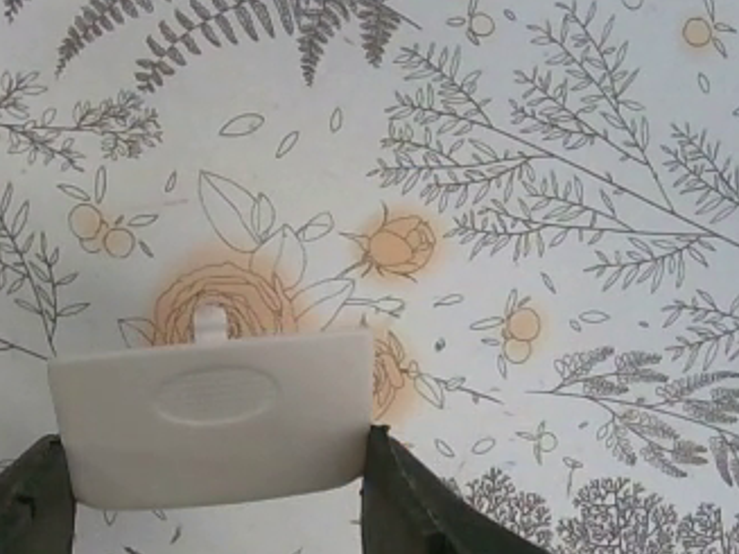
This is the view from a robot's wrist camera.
Find the real distance, not the image one, between the spot at pixel x=606, y=236 and the white battery cover at x=218, y=412. Reply in plain English. (Use 'can't see it' if it's out of view.)
=> Straight-line distance, the spot at pixel x=606, y=236 to the white battery cover at x=218, y=412: 0.166m.
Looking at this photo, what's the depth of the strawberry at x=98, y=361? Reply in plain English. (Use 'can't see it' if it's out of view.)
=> can't see it
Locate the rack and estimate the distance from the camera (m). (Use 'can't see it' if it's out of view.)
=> can't see it
